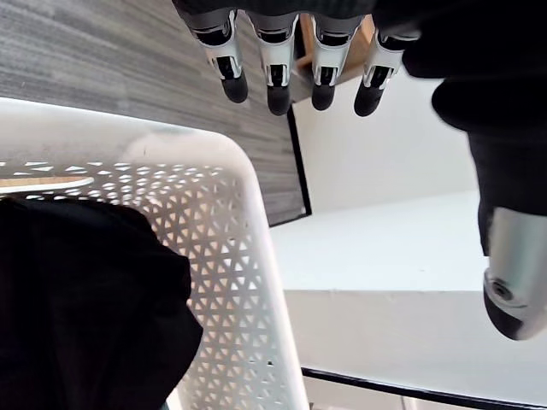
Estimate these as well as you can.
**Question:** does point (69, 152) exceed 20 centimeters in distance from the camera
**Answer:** no

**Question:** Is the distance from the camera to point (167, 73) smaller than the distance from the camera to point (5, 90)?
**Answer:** no

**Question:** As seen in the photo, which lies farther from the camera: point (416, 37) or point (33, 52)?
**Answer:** Of the two, point (416, 37) and point (33, 52), the farther is point (33, 52).

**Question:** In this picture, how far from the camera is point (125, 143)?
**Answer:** The camera depth at point (125, 143) is 10.2 centimeters.

